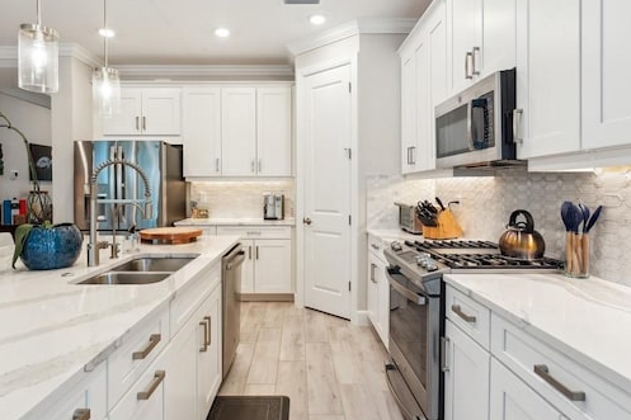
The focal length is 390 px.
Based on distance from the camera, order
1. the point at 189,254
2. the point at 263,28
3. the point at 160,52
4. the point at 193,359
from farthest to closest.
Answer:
the point at 160,52 → the point at 263,28 → the point at 189,254 → the point at 193,359

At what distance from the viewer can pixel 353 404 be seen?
7.85 ft

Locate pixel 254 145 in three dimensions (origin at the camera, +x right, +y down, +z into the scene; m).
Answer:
(-0.73, -0.78, 4.57)

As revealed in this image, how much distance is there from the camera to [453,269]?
1.76 m

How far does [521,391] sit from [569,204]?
82 cm

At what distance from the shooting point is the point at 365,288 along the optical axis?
3708 mm

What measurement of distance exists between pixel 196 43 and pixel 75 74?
1.42 m

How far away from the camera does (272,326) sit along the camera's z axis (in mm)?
3682

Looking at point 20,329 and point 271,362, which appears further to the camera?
point 271,362

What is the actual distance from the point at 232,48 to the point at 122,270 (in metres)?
3.17

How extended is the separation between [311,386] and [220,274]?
38.4 inches

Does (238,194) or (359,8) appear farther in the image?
(238,194)

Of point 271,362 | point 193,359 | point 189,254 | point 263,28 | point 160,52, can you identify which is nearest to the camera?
point 193,359

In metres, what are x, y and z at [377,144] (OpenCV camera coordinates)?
(0.58, -0.63, 3.67)

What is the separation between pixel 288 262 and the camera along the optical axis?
14.6 ft

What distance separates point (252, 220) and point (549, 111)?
12.0 feet

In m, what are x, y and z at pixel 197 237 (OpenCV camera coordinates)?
(-0.85, 0.20, 2.74)

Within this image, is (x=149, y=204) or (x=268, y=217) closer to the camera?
(x=149, y=204)

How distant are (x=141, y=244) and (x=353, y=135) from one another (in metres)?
2.13

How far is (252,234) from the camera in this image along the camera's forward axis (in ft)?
14.5

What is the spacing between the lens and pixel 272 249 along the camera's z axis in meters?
4.44

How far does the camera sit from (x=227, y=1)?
3.19 m

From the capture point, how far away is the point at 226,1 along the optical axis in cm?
319
